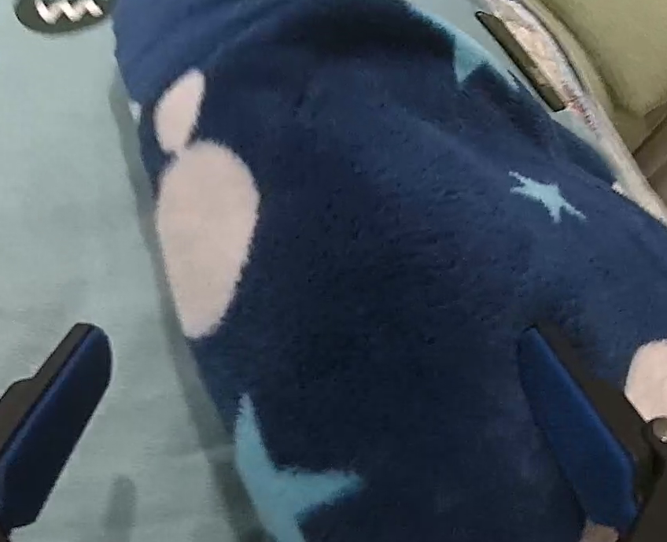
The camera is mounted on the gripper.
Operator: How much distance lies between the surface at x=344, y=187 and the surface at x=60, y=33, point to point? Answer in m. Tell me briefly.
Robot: The Euclidean distance from the surface at x=344, y=187 to the surface at x=60, y=33 measures 0.210 m.
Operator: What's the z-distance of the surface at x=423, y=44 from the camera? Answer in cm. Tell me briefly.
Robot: The range from the camera to the surface at x=423, y=44 is 16.2 cm.
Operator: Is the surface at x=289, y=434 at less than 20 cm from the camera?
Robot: Yes
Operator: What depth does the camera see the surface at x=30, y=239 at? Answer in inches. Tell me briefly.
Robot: From where the picture was taken, the surface at x=30, y=239 is about 6.3 in away.
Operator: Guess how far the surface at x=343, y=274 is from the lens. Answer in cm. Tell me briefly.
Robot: In this image, the depth of the surface at x=343, y=274 is roughly 11.5 cm.
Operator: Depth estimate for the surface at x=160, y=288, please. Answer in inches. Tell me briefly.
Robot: From the lens, the surface at x=160, y=288 is about 6.8 in away.
